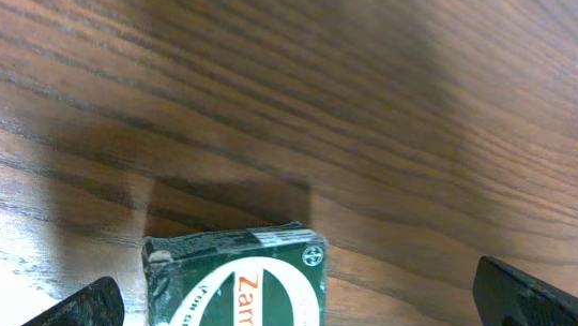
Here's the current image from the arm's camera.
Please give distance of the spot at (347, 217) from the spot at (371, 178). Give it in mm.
22 mm
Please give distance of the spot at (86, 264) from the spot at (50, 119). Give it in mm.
50 mm
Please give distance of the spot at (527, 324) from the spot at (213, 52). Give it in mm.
124 mm
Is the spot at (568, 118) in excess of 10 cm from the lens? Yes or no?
Yes
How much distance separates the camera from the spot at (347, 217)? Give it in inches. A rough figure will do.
6 in
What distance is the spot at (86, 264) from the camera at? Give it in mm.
117 mm
